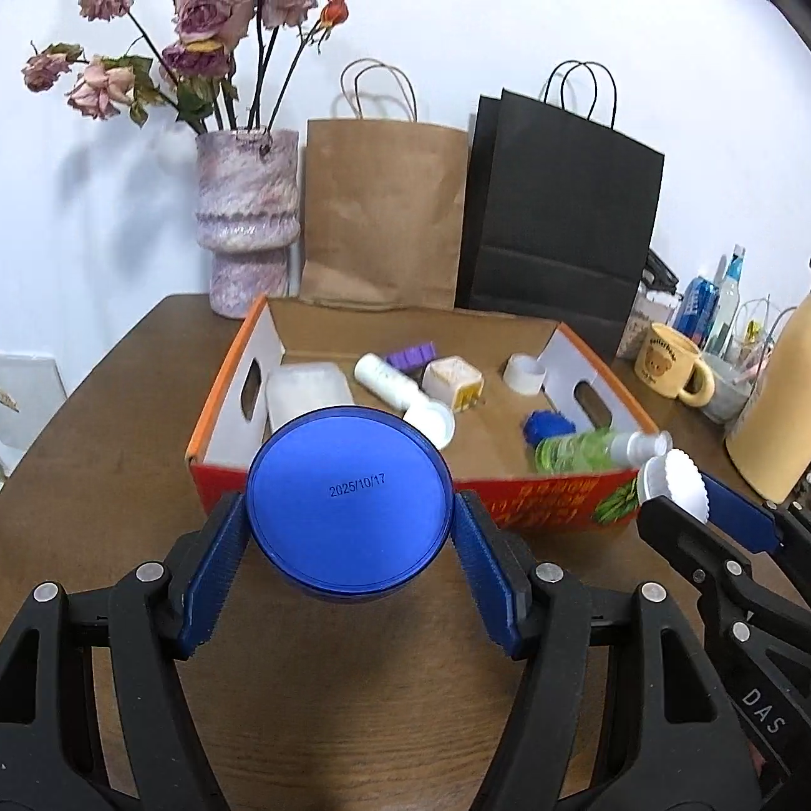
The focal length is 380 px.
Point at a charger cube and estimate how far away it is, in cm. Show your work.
Position in the image: (451, 381)
Edges: (428, 365), (478, 399)
Apparent span = √((478 - 428)² + (399 - 365)²) = 60 px
Actual span ≈ 5.7 cm
Distance = focal length × actual span / apparent span = 380 × 5.7 / 60 = 36.1 cm
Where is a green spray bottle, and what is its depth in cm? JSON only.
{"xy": [595, 450], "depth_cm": 21.6}
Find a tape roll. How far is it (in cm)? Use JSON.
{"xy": [523, 375], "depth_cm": 37.0}
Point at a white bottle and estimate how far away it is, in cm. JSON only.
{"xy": [389, 381], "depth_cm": 33.5}
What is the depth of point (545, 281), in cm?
42.2
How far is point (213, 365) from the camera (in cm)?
38.2
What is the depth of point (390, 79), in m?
0.376
